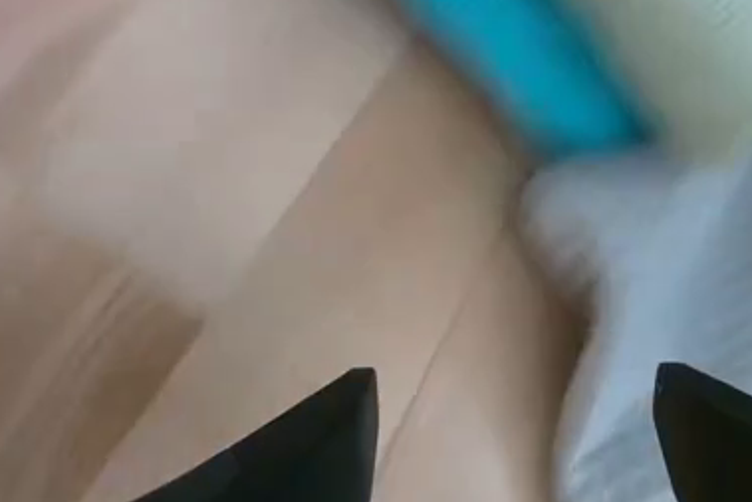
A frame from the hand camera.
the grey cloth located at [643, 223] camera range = 6.0 inches
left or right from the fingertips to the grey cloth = right
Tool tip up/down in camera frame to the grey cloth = up
